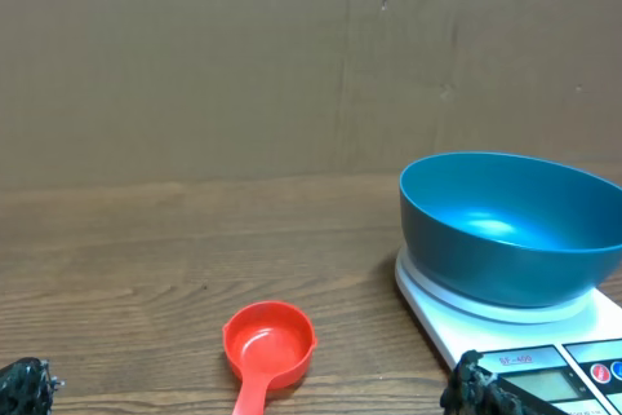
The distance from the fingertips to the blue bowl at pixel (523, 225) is 15 inches.
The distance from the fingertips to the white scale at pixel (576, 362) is 11 inches.
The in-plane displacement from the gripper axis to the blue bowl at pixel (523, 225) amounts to 10 inches to the right and 4 inches down.
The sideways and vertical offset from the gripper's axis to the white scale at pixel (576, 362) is 9 inches to the right and 5 inches down.
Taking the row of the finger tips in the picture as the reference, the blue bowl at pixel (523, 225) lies above it.
